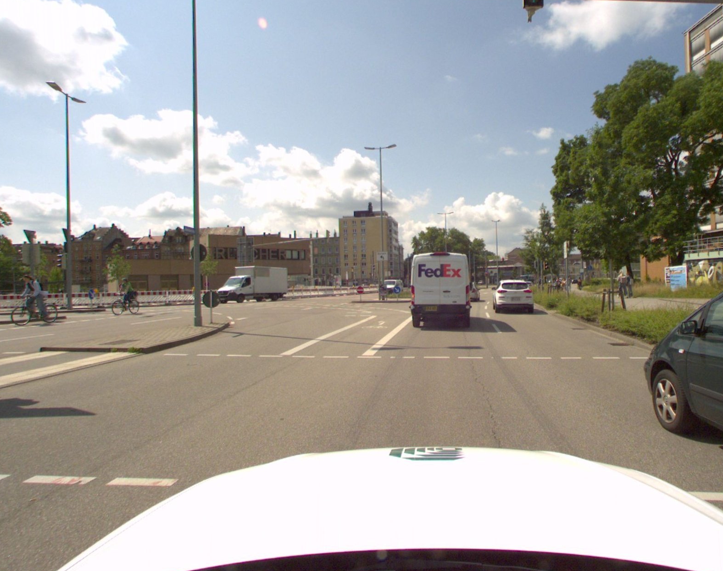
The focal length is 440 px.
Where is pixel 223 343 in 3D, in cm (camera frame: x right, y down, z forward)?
(-342, 146, 1199)

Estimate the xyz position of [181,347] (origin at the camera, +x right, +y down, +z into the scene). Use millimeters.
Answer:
(-4190, 1457, 11347)

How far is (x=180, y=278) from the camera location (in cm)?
5336

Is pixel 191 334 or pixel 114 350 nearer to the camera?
pixel 114 350

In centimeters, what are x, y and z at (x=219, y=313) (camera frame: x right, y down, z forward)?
(-672, 135, 2299)

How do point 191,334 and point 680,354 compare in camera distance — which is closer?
point 680,354

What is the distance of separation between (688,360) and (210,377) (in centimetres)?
675

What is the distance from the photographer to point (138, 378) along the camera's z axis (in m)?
7.85

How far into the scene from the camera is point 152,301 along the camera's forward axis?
142ft

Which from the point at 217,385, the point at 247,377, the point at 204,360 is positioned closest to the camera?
the point at 217,385

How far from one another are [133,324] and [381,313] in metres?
10.5

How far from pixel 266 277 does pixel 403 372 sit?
33794 millimetres

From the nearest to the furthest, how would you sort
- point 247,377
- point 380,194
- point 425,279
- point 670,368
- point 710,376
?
1. point 710,376
2. point 670,368
3. point 247,377
4. point 425,279
5. point 380,194

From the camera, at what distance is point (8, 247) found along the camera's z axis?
8502 cm

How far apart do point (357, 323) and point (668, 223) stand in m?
27.3

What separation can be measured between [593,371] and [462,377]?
7.58 feet

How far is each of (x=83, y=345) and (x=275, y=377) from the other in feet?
20.0

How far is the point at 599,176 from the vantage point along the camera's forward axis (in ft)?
45.6

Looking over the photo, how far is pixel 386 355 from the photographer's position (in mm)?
9558

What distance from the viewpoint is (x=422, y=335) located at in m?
12.8

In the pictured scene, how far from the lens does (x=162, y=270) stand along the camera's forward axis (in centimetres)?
5237

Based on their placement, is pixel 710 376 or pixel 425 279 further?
pixel 425 279

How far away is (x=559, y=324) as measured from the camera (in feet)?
50.1
